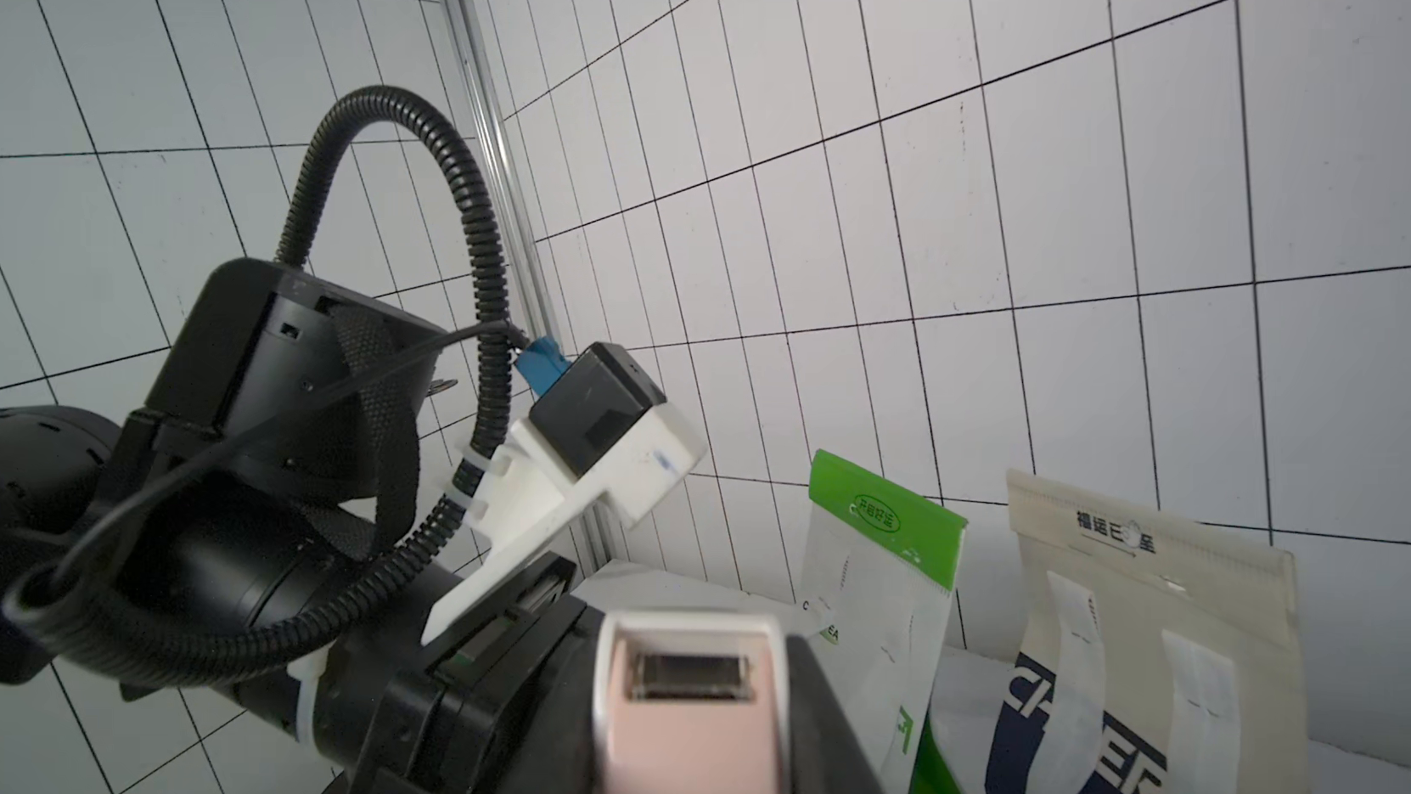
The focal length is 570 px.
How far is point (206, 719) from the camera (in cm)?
53.2
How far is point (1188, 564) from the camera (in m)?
0.208
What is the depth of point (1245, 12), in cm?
32.8
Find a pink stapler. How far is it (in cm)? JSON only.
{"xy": [694, 720], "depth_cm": 7.0}
